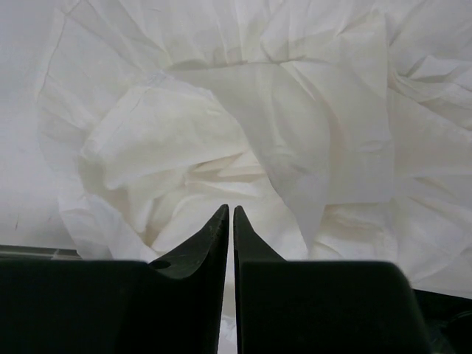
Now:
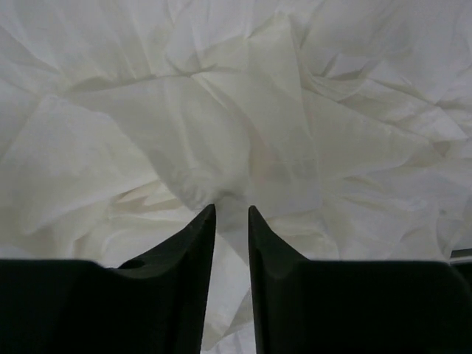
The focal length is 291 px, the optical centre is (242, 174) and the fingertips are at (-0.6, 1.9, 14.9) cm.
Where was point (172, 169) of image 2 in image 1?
[261, 145]
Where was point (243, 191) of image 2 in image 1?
[321, 174]
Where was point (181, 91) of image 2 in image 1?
[272, 77]
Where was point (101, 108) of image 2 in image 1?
[203, 85]
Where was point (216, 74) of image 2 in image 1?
[306, 64]
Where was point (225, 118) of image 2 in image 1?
[309, 106]
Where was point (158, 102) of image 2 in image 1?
[248, 86]
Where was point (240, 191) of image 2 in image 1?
[318, 173]
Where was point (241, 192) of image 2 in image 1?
[318, 175]
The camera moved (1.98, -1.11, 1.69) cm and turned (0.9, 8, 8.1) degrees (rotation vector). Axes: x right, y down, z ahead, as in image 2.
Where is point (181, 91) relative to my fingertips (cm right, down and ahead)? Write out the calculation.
In image 1: (272, 77)
Lens distortion: small
Corrected for the turn = (272, 77) rotated by (-0.9, -8, -8.1) degrees = (218, 82)
Parallax in x = 218 - 181 = 37 px
Pixels from centre = 218 - 242 = -24 px
Depth = (focal length * move right - pixels from centre * move ahead) / parallax = (291 * 1.98 - (-24) * 1.69) / 37 = (576.18 - (-40.56)) / 37 = 616.74 / 37 = 16.7 cm
Right of the camera = (x - centre x) * depth / focal length = (181 - 242) * 16.7 / 291 = -3.5 cm
Down from the camera = (y - centre y) * depth / focal length = (91 - 174) * 16.7 / 291 = -4.8 cm
Offset = (right, down, depth) - fingertips = (-3.5, -4.8, 16.7) - (-0.6, 1.9, 14.9) = (-2.9, -6.7, 1.8) cm
Would closing now pinch that exact spot? no
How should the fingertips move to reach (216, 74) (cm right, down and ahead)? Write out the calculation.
In image 1: (306, 64)
Lens distortion: small
Corrected for the turn = (306, 64) rotated by (-0.9, -8, -8.1) degrees = (249, 66)
Parallax in x = 249 - 216 = 33 px
Pixels from centre = 249 - 242 = 7 px
Depth = (focal length * move right - pixels from centre * move ahead) / parallax = (291 * 1.98 - 7 * 1.69) / 33 = (576.18 - 11.83) / 33 = 564.35 / 33 = 17.1 cm
Right of the camera = (x - centre x) * depth / focal length = (216 - 242) * 17.1 / 291 = -1.5 cm
Down from the camera = (y - centre y) * depth / focal length = (74 - 174) * 17.1 / 291 = -5.9 cm
Offset = (right, down, depth) - fingertips = (-1.5, -5.9, 17.1) - (-0.6, 1.9, 14.9) = (-0.9, -7.8, 2.2) cm
Would closing now pinch that exact spot? no
